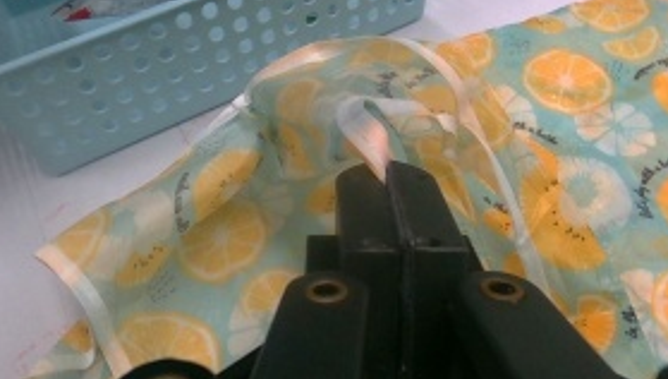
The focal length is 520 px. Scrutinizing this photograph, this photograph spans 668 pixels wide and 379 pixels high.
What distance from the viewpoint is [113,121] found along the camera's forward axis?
297 millimetres

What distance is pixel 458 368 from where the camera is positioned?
78mm

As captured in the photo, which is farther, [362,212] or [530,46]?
[530,46]

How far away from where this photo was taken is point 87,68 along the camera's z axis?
26.2cm

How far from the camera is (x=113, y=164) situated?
1.012 feet

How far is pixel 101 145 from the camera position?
0.303m

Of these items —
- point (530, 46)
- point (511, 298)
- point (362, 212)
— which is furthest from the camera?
point (530, 46)

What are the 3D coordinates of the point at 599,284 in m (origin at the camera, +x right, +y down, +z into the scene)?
(0.119, 0.042, 0.232)

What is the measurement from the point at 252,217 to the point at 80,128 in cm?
11.6

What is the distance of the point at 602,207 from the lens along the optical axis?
256 mm

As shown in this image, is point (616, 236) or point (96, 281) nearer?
point (96, 281)

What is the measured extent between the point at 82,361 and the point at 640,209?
0.272 m

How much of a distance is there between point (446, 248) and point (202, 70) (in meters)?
0.252

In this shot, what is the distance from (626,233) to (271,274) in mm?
169

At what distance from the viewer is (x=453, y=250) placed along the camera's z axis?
0.260ft

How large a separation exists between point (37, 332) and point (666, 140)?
0.334 meters

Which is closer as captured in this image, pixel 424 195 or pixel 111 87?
pixel 424 195

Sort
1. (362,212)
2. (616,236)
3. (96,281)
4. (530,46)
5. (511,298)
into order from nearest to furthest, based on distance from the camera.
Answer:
(511,298)
(362,212)
(96,281)
(616,236)
(530,46)

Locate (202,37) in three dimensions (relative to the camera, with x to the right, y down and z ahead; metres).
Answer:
(-0.072, -0.083, 0.283)

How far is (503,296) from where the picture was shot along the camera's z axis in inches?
2.87

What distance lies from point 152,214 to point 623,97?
26.3 cm

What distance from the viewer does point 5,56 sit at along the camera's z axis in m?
0.350

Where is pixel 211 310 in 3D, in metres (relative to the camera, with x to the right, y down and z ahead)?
(-0.056, 0.056, 0.242)
